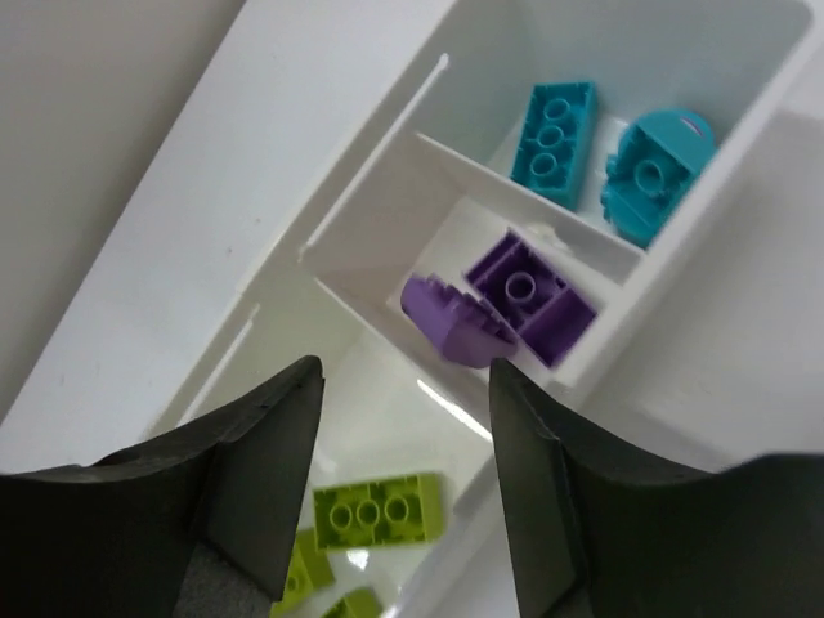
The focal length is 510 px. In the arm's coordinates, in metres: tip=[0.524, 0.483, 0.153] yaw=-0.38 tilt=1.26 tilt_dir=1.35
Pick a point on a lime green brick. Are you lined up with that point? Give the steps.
Lime green brick: pixel (381, 511)
Going straight down, the gripper lands at: (518, 419)
Offset right in the picture: about -0.064 m
Offset up in the picture: about -0.043 m
Picture right, in the arm's axes = (cos(yaw), sin(yaw)) = (cos(-0.38), sin(-0.38)) = (0.929, -0.371)
Picture up, in the arm's axes = (-sin(yaw), cos(yaw)) = (0.371, 0.929)
Move = offset right * picture right + offset up * picture up = -0.064 * (0.929, -0.371) + (-0.043) * (0.371, 0.929) = (-0.075, -0.016) m
New position = tip + move = (0.524, 0.483) + (-0.075, -0.016) = (0.449, 0.467) m
Length of the move = sqrt((-0.075)^2 + (-0.016)^2) = 0.077 m
Lined up (within 0.02 m)? 0.077 >= 0.02, so no
